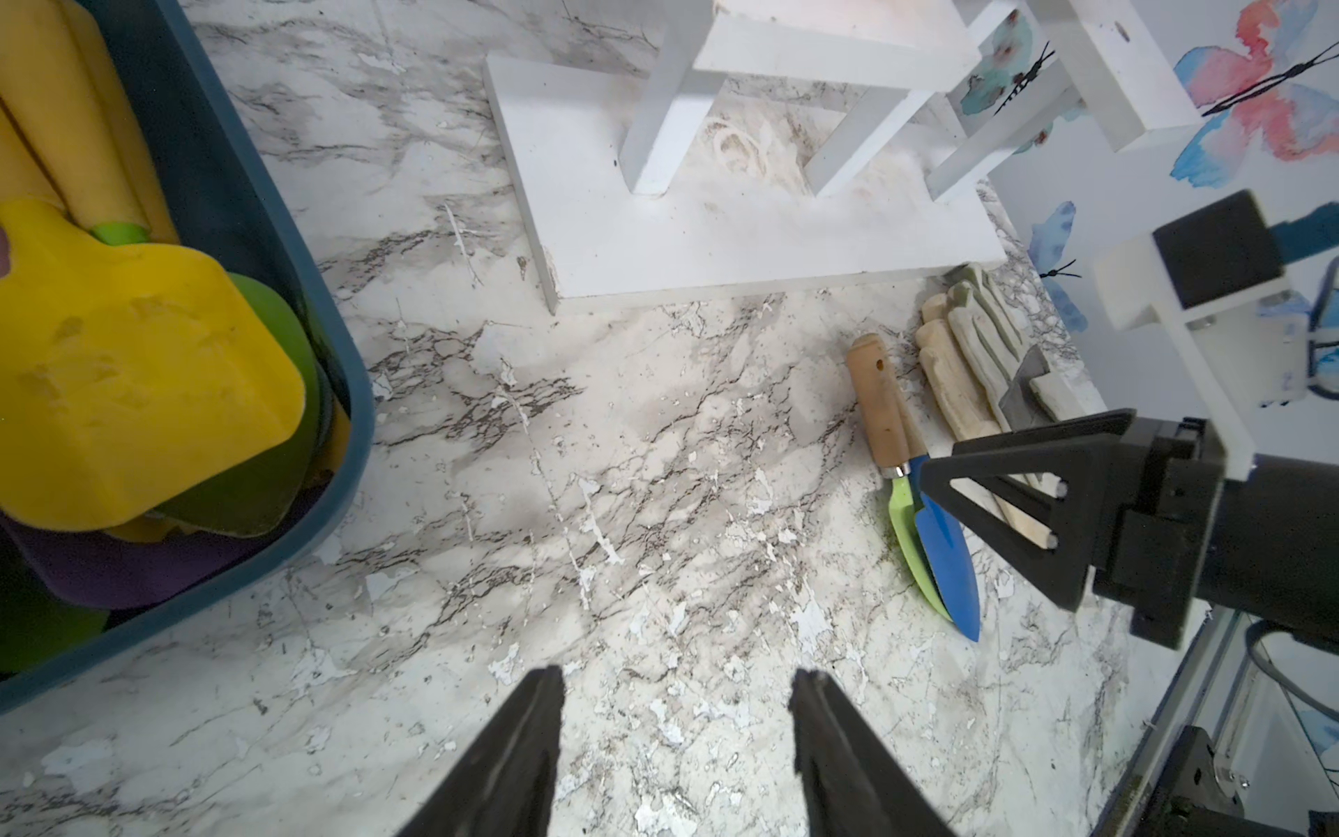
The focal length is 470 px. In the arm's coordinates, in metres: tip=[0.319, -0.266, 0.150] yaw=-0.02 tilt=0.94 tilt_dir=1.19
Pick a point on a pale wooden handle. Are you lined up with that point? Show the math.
Pale wooden handle: at (867, 358)
Spot straight below the gripper: (543, 661)
Error right in the image ~ 0.195 m
Error up in the image ~ 0.173 m
Image right, in the arm's axes = (cos(yaw), sin(yaw)) = (cos(-0.02), sin(-0.02)) = (1.000, -0.020)
Image up, in the arm's axes = (-sin(yaw), cos(yaw)) = (0.020, 1.000)
Move = error right * image right + error up * image up = 0.195 * (1.000, -0.020) + 0.173 * (0.020, 1.000) = (0.198, 0.169) m
New position = tip + move = (0.319, -0.266) + (0.198, 0.169) = (0.517, -0.097) m
Length of the move = sqrt(0.198**2 + 0.169**2) = 0.260 m
Lined up (within 0.02 m)? 0.260 >= 0.02, so no
